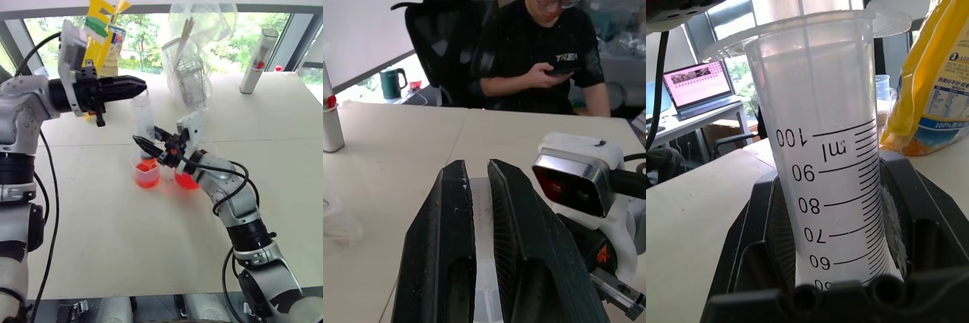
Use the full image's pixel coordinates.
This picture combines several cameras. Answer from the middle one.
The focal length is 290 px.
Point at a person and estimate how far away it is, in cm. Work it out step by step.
Location: (544, 45)
Edges: (479, 44), (597, 44)
Size in the image = 597 - 479 = 118 px
True size ≈ 43.7 cm
Distance = focal length × true size / size in the image = 290 × 43.7 / 118 = 107.4 cm
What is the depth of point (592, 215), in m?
0.175
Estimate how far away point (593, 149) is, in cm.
15.8
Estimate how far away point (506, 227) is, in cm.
6.8
